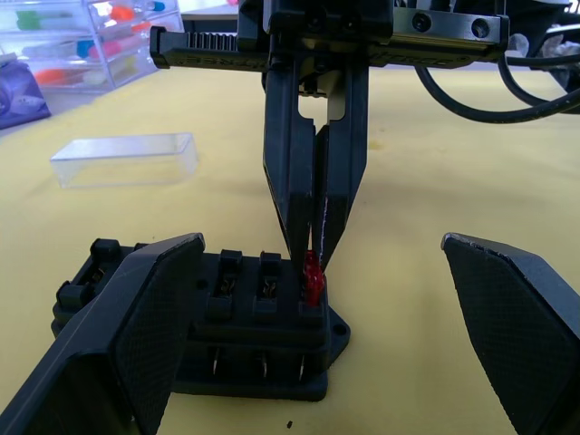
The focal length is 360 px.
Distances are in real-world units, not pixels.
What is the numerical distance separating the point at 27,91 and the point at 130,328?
0.486 metres

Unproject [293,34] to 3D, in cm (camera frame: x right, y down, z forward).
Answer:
(0.2, -5.6, 11.2)

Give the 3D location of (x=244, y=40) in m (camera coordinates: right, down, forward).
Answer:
(-0.015, -0.060, 0.125)

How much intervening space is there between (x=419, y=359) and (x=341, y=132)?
0.281ft

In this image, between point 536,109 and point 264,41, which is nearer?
point 264,41

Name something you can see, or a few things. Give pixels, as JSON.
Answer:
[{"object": "clear cover", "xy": [124, 159]}]

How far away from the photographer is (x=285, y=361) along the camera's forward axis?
0.397 feet

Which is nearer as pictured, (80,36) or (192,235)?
(192,235)

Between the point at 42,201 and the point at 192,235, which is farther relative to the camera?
the point at 42,201

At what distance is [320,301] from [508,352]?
5.9 cm

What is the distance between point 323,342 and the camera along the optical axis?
0.378 feet

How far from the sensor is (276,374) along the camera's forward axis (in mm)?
122

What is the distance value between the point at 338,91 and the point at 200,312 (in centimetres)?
9.0

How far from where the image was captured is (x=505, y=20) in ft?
0.386

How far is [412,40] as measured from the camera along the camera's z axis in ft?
0.383

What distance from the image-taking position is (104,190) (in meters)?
0.246

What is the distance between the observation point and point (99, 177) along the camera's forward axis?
0.262 m

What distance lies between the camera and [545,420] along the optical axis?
62 mm
